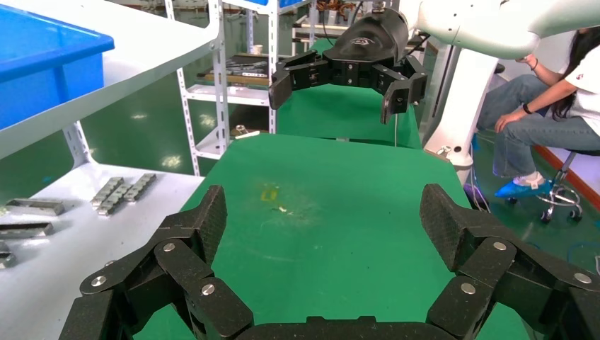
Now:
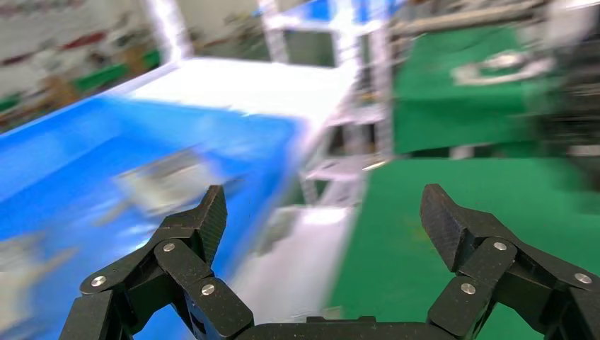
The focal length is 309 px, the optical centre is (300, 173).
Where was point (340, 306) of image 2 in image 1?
hidden
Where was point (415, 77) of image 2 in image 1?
hidden
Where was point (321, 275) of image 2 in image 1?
hidden
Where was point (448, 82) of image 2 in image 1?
hidden
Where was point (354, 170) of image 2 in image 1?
hidden
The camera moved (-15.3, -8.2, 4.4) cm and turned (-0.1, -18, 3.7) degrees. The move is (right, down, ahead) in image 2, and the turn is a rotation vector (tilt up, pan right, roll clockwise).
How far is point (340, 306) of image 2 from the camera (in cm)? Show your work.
Match in image 1: hidden, so can't triangulate
Depth ≈ 53.1 cm
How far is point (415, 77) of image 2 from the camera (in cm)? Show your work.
Match in image 1: hidden, so can't triangulate
Depth ≈ 147.9 cm
